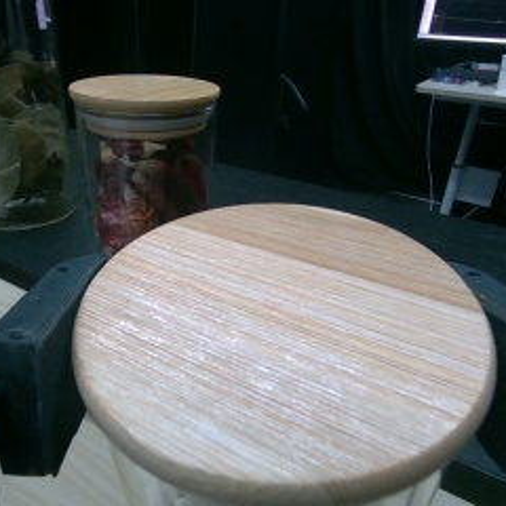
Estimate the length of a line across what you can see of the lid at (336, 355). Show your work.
True size ≈ 5.4 cm
Endpoints: (74, 355), (494, 355)
Size in the image = 494 - 74 = 420 px
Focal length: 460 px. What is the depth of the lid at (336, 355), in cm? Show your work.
Depth = focal length × true size / size in the image = 460 × 5.4 / 420 = 5.9 cm
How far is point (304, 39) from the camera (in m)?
1.741
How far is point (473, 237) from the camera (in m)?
0.277
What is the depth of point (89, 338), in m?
0.063
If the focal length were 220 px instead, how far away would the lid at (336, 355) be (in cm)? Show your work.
Depth = focal length × true size / size in the image = 220 × 5.4 / 420 = 2.8 cm
